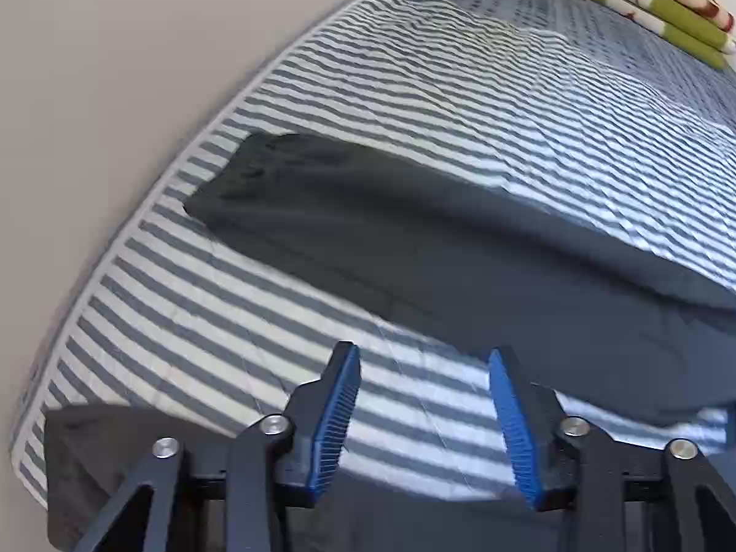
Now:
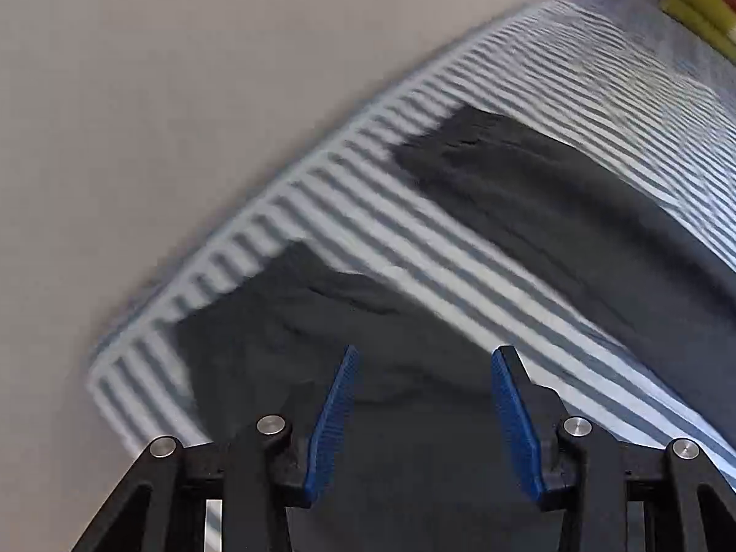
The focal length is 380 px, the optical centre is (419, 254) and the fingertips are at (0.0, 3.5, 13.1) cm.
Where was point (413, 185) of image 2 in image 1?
[206, 232]
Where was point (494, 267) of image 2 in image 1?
[285, 294]
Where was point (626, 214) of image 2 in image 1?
[419, 200]
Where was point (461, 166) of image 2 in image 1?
[241, 202]
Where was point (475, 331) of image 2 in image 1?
[275, 364]
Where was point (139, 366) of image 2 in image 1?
[39, 448]
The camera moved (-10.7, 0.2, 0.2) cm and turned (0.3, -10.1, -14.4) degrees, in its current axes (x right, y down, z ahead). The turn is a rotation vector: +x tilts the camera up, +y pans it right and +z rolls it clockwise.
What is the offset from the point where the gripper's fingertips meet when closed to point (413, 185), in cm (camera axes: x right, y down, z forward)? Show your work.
In image 1: (206, 232)
Lens distortion: too large to triangulate
Depth ≈ 28.2 cm
Right of the camera = (x - centre x) * depth / focal length = (413 - 419) * 28.2 / 380 = -0.4 cm
Down from the camera = (y - centre y) * depth / focal length = (185 - 254) * 28.2 / 380 = -5.1 cm
Offset = (right, down, depth) - fingertips = (-0.4, -5.1, 28.2) - (0.0, 3.5, 13.1) = (-0.4, -8.6, 15.1) cm
Between the fingers? no
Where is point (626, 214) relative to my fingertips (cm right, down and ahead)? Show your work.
In image 1: (419, 200)
Lens distortion: too large to triangulate
Depth ≈ 28.4 cm
Right of the camera ≈ 17.4 cm
Down from the camera ≈ -3.4 cm
Offset = (right, down, depth) - fingertips = (17.4, -3.4, 28.4) - (0.0, 3.5, 13.1) = (17.4, -6.9, 15.3) cm
Between the fingers? no
